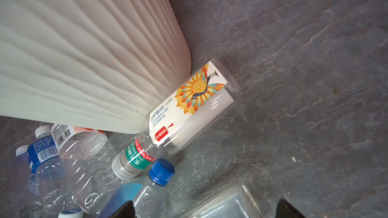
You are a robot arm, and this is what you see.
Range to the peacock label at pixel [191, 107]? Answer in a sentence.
I'd estimate 17.3 centimetres.
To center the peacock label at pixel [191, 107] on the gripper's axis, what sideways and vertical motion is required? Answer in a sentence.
Jog 1.2 centimetres left and 2.8 centimetres up.
